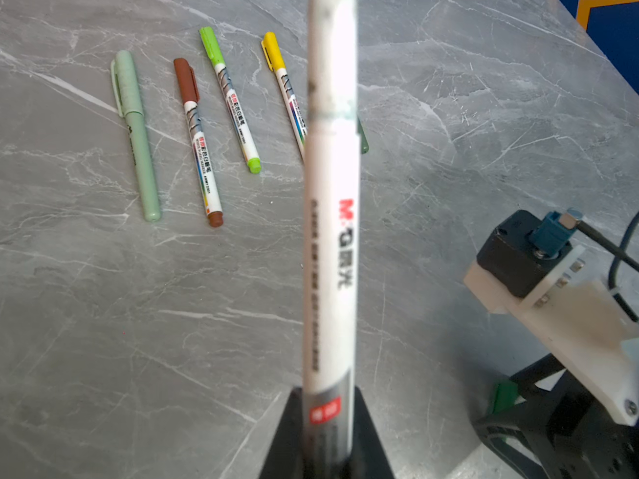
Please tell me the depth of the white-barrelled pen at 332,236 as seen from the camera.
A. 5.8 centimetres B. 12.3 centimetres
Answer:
A.
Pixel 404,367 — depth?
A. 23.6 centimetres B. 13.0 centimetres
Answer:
A.
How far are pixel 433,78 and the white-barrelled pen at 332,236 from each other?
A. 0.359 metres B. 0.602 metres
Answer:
A.
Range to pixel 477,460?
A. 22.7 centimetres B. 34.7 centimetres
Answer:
A.
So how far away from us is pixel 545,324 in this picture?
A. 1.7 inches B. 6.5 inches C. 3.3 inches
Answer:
B.
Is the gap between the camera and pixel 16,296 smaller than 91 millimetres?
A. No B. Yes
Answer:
A.
